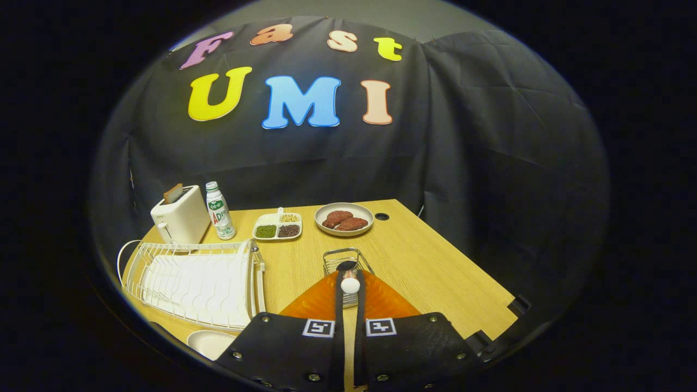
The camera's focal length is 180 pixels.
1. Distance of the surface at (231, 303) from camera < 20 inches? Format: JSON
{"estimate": true}
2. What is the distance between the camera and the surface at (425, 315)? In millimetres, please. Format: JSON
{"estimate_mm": 67}
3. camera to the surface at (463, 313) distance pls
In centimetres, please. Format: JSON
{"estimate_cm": 21.0}
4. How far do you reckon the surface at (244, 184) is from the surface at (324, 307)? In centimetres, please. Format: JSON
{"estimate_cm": 73.9}
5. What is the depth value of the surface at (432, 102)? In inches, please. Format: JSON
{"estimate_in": 30.3}
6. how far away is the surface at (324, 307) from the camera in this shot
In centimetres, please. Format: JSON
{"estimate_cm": 8.5}
